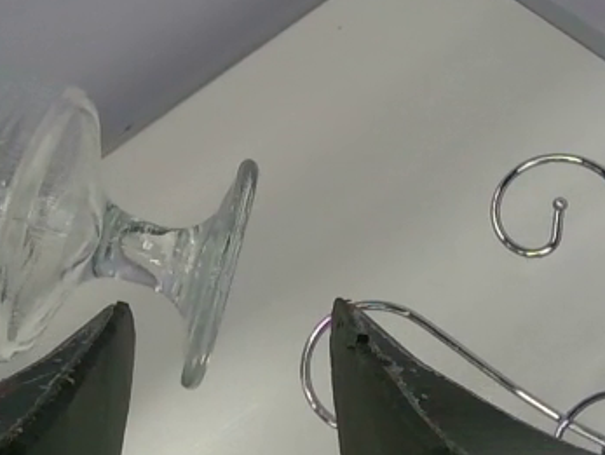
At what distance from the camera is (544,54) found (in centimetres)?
73.0

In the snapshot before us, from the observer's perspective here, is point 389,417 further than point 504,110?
No

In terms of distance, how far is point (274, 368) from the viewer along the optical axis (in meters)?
0.624

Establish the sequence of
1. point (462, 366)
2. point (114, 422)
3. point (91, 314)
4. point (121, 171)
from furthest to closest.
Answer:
point (121, 171) → point (91, 314) → point (462, 366) → point (114, 422)

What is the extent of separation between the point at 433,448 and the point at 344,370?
49 mm

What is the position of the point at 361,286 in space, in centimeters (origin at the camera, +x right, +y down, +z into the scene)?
(5.4, 5.5, 64.5)

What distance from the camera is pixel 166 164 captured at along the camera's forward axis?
0.754 metres

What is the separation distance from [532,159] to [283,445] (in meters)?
0.356

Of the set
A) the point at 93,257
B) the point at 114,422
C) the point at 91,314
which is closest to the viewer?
the point at 114,422

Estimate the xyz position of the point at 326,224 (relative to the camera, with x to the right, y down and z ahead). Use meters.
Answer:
(0.023, -0.003, 0.682)

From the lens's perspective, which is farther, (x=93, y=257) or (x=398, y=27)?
(x=398, y=27)

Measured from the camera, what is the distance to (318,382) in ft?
2.004

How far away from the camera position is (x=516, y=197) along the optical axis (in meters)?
0.659

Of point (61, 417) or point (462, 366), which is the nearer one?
point (61, 417)

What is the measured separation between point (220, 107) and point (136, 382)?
0.323 m

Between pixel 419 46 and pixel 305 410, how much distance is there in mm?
416

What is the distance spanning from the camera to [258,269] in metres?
0.673

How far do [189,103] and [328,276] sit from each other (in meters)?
0.280

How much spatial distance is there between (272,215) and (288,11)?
0.317 meters

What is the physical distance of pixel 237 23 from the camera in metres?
0.842

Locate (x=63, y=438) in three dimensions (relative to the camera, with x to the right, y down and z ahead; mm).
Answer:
(-31, 28, 87)

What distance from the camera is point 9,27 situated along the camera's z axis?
66.3cm

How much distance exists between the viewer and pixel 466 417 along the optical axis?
87 millimetres
